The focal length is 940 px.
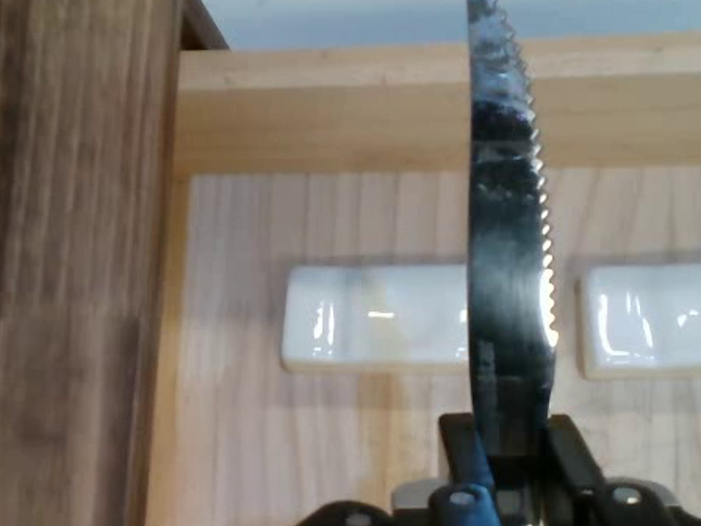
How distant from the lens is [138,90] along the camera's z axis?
32.6 centimetres

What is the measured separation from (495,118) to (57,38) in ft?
0.71

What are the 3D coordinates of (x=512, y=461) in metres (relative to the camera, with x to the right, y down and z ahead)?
(0.030, 0.036, 0.173)

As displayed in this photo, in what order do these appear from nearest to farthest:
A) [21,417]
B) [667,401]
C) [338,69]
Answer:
1. [21,417]
2. [338,69]
3. [667,401]

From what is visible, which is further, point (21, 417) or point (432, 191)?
point (432, 191)

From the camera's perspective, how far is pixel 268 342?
0.41 m

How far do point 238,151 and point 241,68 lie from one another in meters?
0.06

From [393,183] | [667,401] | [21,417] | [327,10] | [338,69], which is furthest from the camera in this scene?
[327,10]

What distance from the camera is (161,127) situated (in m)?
0.32

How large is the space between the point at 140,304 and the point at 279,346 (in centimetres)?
10.7

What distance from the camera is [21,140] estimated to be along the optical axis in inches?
12.89

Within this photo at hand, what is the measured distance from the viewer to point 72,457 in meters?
0.30

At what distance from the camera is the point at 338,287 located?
1.281ft

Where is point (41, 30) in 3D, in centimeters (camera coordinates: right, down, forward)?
(-10.8, -8.2, 33.7)

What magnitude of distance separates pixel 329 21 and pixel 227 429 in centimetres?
20.2

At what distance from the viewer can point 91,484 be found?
29.4 centimetres

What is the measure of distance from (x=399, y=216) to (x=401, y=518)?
0.914ft

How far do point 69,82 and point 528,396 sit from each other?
0.22 metres

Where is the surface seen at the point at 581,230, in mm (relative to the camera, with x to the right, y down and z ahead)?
(97, -13, 401)

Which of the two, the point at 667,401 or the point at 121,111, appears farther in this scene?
the point at 667,401

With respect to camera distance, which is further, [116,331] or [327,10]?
[327,10]

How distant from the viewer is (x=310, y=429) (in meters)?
0.39

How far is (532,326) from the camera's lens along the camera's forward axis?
0.17 meters
